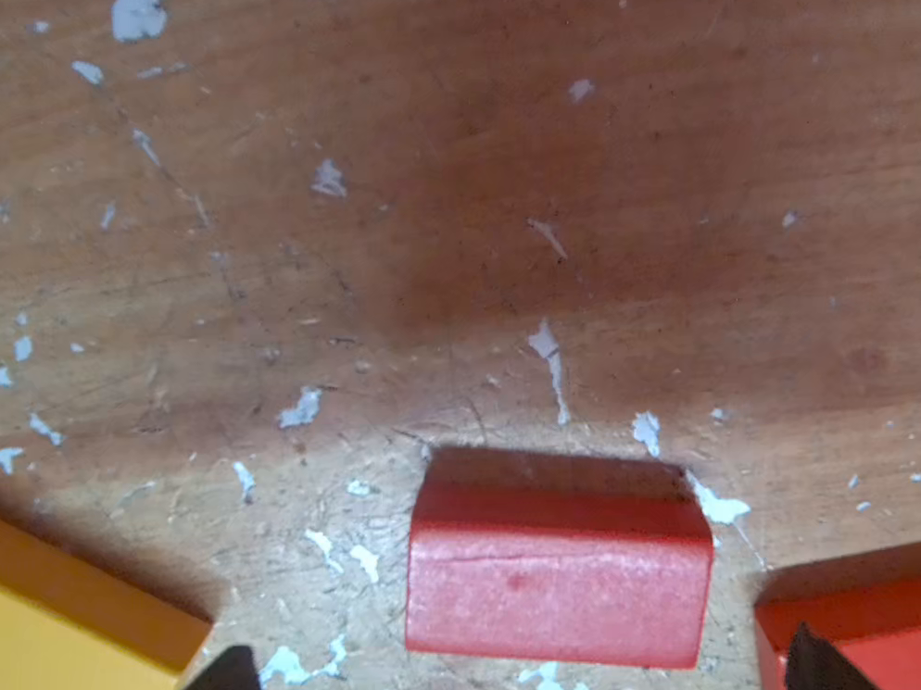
distance from camera to the loose red block? Measure in m. Roughly is fine.
Answer: Roughly 0.12m
Please tell me how long the loose red block is. Measure in m. Roughly is fine.
Answer: Roughly 0.06m
